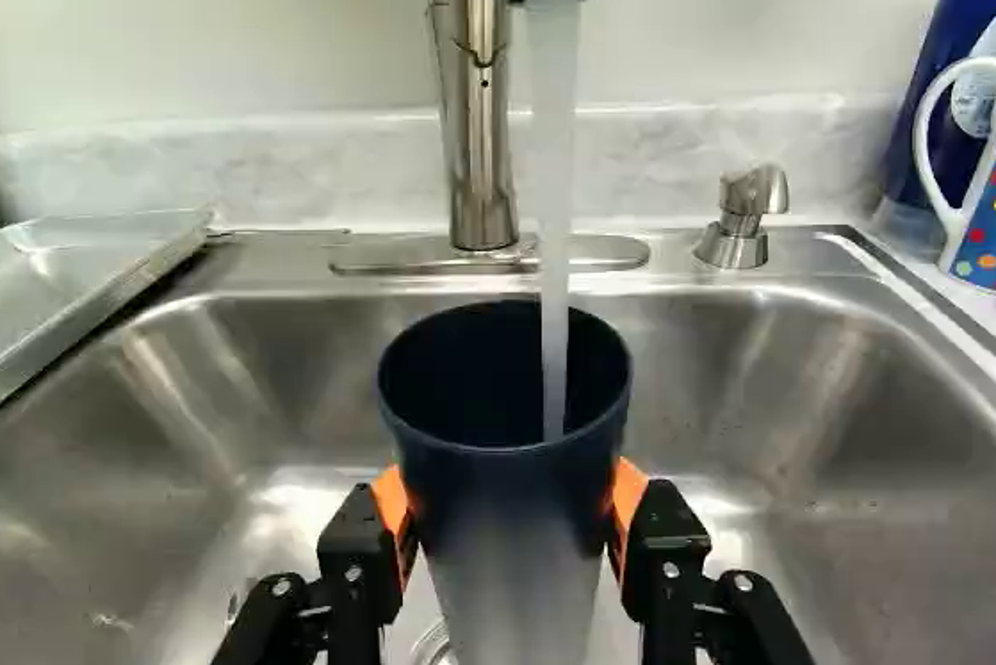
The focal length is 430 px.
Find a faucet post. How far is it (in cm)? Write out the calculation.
Location: (474, 139)
Edge pixels: (441, 99), (507, 92)
Size in pixels = sqrt((507 - 441)^2 + (99 - 92)^2) = 66 px
True size: about 4.1 cm
Distance from the camera = focal length * true size / size in pixels = 430 * 4.1 / 66 = 26.7 cm
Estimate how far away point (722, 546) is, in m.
0.37
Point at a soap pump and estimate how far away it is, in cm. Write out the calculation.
Location: (742, 213)
Edge pixels: (726, 267), (765, 164)
Size in pixels = sqrt((765 - 726)^2 + (267 - 164)^2) = 110 px
True size: about 7.3 cm
Distance from the camera = focal length * true size / size in pixels = 430 * 7.3 / 110 = 28.5 cm
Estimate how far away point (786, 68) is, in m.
0.35
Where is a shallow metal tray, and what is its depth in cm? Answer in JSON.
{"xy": [56, 280], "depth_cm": 40.0}
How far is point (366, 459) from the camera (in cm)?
42.0
